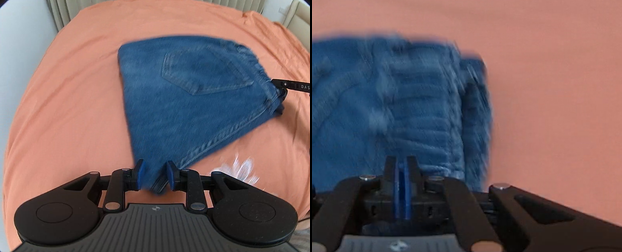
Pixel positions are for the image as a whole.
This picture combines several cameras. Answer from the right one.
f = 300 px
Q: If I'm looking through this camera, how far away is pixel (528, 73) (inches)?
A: Depth: 10.6 in.
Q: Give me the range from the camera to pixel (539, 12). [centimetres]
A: Depth: 32.7 cm.
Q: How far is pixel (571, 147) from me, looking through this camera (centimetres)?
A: About 21.8 cm from the camera.
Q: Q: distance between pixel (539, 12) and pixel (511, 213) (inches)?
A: 11.9 in
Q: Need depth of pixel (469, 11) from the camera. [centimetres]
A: Around 35.2 cm.
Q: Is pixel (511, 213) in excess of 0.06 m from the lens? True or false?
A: true
